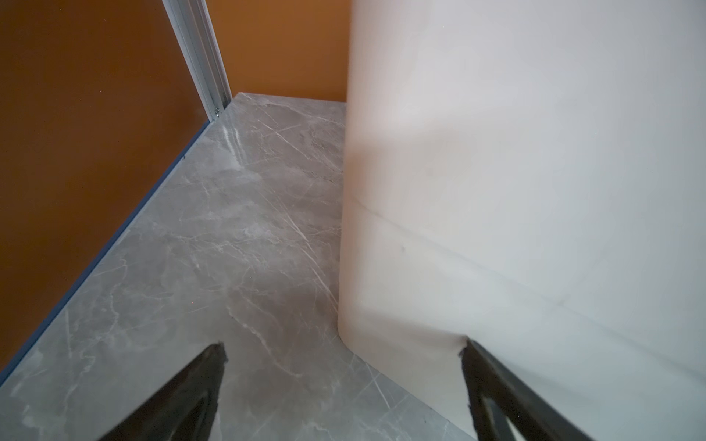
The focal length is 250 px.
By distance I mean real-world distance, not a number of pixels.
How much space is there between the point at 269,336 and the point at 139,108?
319 millimetres

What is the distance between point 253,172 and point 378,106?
29.1cm

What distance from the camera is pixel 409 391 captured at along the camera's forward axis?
17.8cm

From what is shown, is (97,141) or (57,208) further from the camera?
(97,141)

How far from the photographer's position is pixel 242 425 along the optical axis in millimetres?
165

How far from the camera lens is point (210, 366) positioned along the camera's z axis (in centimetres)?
8.6

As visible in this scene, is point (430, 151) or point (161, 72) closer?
point (430, 151)

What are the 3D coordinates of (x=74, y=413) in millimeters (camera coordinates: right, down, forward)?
(-185, 124, 166)

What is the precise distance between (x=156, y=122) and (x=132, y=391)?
30.6 centimetres

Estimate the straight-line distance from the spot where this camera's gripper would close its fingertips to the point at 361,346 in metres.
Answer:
0.090

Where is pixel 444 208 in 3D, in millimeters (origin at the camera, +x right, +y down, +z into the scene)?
(27, -3, 69)

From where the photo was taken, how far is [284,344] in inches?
7.76

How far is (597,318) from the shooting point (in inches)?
2.65

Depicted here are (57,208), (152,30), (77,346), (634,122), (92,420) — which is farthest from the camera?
(152,30)

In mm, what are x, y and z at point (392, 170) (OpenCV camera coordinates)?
(12, -13, 70)

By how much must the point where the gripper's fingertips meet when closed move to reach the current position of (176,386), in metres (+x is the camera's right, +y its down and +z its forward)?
(-0.051, -0.004, -0.022)

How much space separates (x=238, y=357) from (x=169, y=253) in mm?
126

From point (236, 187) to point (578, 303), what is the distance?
0.314 m

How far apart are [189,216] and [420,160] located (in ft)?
0.936

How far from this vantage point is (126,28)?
0.290 meters

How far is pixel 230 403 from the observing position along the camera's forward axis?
0.172 m

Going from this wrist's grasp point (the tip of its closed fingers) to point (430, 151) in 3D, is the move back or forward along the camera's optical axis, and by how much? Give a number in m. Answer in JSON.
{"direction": "back", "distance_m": 0.034}

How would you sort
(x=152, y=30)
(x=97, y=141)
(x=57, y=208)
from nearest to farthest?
(x=57, y=208) → (x=97, y=141) → (x=152, y=30)

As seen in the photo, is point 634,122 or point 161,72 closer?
point 634,122

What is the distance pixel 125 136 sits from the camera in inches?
11.68

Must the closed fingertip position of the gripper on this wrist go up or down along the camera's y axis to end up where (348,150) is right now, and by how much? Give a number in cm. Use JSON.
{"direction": "up", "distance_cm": 7.1}

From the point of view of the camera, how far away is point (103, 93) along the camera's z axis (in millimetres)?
272
